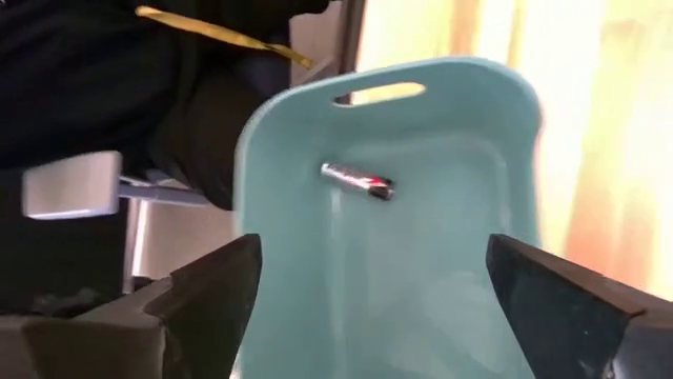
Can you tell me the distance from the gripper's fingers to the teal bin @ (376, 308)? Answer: 5.5 inches
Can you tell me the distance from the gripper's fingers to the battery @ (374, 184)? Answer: 5.1 inches
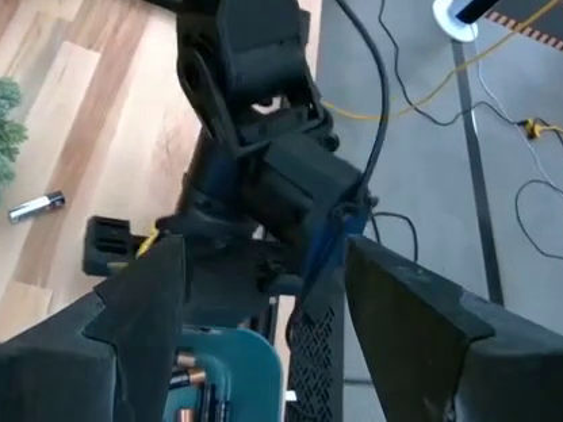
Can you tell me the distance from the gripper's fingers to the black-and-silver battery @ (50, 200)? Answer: 13.4 inches
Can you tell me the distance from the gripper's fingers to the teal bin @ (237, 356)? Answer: 11.5 inches
